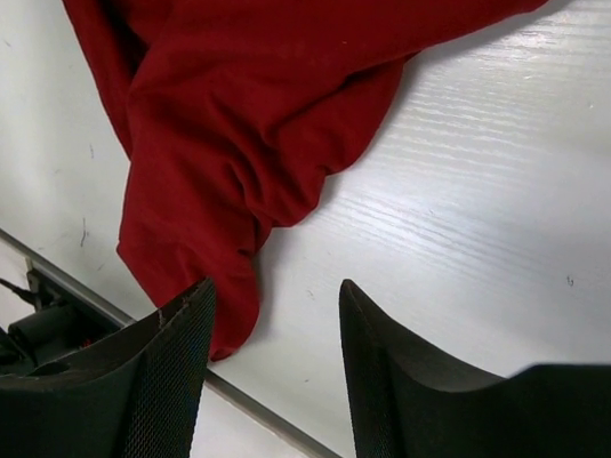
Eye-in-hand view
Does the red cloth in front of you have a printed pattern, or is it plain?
The red cloth looks plain, with folds and creases but no printed pattern.
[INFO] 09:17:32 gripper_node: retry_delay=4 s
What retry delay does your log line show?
4 s
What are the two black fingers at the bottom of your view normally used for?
They are normally used for gripping and picking things up.
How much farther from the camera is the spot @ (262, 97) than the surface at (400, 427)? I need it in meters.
0.17m.
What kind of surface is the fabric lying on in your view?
A smooth, whitish flat surface
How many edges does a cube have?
12 edges
